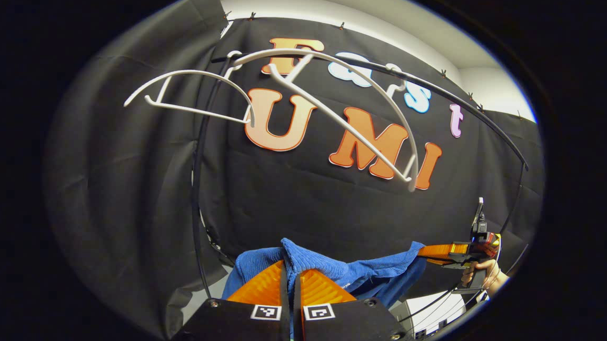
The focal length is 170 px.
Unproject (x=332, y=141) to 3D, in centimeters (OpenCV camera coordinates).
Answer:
(12.6, -14.4, 71.0)

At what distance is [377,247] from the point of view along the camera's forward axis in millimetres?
842

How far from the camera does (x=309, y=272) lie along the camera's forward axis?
0.350 feet

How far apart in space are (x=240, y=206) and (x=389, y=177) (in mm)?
789

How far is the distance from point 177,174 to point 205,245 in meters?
0.54

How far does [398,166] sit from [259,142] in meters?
0.68

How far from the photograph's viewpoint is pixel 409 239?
0.81 meters

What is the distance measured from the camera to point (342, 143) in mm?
707

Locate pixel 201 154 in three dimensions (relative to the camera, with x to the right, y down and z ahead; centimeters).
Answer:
(-22.2, -4.4, 31.8)

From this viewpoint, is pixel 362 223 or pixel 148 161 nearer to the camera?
pixel 148 161

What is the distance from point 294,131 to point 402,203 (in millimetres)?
690

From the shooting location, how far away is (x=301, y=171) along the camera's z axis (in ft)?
2.48

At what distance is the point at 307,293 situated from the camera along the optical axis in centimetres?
7.8

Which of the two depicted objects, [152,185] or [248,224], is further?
[248,224]

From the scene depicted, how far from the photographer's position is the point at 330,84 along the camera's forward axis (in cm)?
65.2

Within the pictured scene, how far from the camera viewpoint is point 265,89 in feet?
2.17

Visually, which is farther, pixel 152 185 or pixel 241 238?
pixel 241 238
